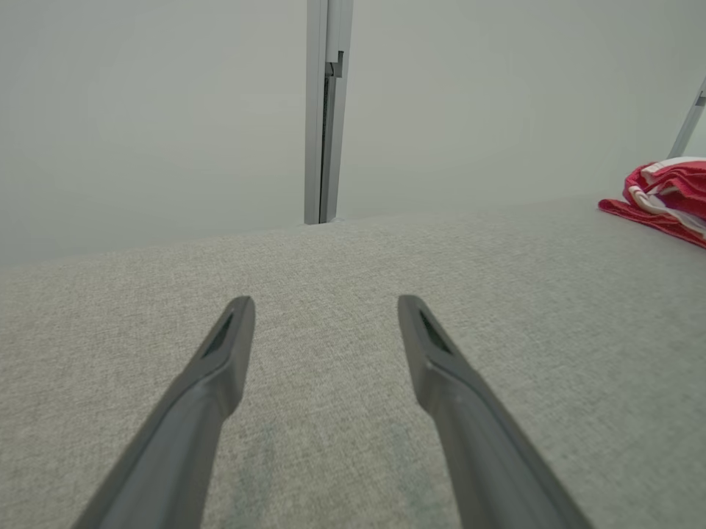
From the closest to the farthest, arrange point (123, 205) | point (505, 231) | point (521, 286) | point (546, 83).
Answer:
point (521, 286)
point (505, 231)
point (123, 205)
point (546, 83)

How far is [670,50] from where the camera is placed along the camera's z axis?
2.403 ft

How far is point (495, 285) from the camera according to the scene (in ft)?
0.823

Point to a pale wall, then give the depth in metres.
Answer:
(84,109), 0.370 metres

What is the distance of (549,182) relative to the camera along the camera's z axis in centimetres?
79.4

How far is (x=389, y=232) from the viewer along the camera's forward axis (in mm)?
322

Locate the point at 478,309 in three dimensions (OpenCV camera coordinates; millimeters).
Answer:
(76, 28, 224)

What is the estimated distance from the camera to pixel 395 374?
17.2 centimetres

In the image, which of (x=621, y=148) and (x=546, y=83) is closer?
(x=546, y=83)

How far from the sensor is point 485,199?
29.11 inches

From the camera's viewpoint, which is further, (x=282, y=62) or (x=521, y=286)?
(x=282, y=62)

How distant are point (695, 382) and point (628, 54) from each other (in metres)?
0.777

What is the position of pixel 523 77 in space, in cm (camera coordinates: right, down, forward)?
(29.3, -32.3, 62.2)

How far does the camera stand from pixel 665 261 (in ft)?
1.015

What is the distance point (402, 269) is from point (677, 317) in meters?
0.179

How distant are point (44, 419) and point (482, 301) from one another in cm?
23.2

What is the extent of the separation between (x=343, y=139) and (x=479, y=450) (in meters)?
0.535

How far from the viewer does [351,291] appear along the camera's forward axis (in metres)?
0.233
